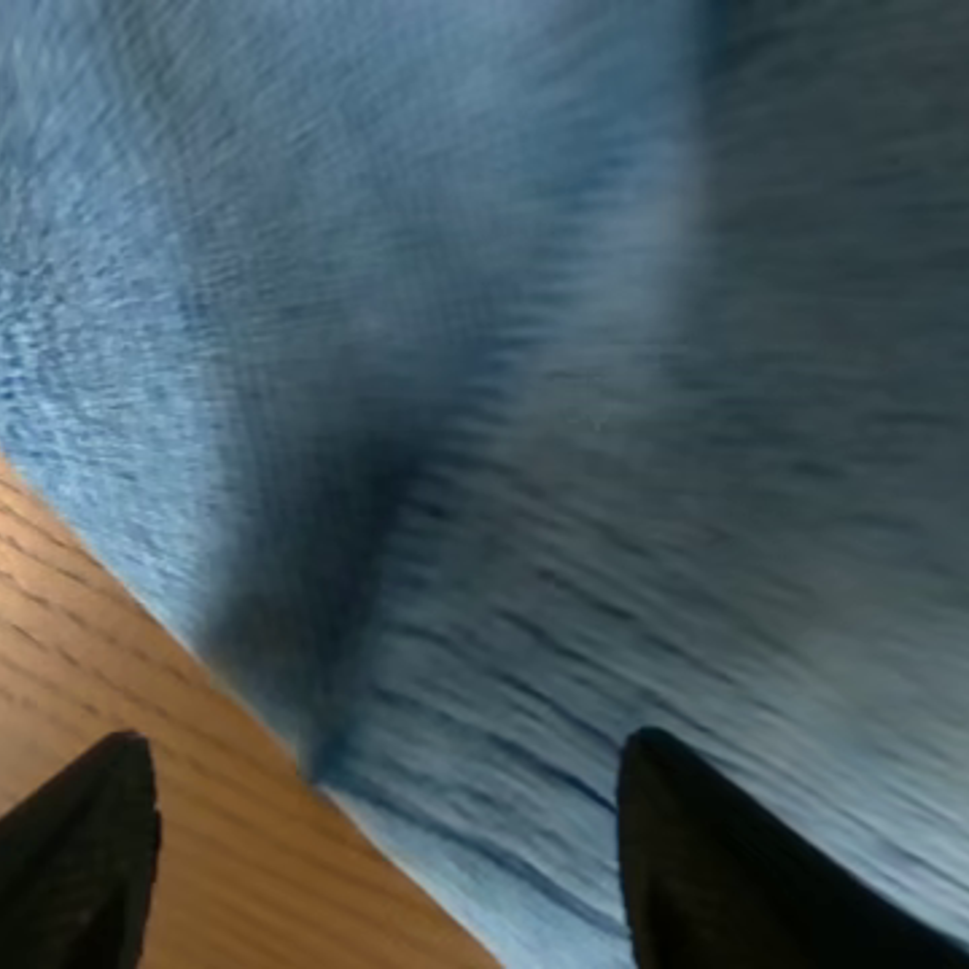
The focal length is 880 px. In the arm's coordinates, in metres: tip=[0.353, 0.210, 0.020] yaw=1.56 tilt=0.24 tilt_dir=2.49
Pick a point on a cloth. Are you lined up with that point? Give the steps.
Cloth: pixel (593, 359)
Spot straight below the gripper: (344, 683)
Gap right in the picture ~ 0.033 m
Gap up in the picture ~ 0.045 m
Picture right, in the arm's axes = (cos(yaw), sin(yaw)) = (cos(1.56), sin(1.56)) = (0.011, 1.000)
Picture up, in the arm's axes = (-sin(yaw), cos(yaw)) = (-1.000, 0.011)
Move = gap right * picture right + gap up * picture up = 0.033 * (0.011, 1.000) + 0.045 * (-1.000, 0.011) = (-0.045, 0.033) m
New position = tip + move = (0.353, 0.210) + (-0.045, 0.033) = (0.308, 0.243) m
Distance to move = sqrt((-0.045)**2 + 0.033**2) = 0.056 m
Lined up (within 0.02 m)? 0.056 >= 0.02, so no
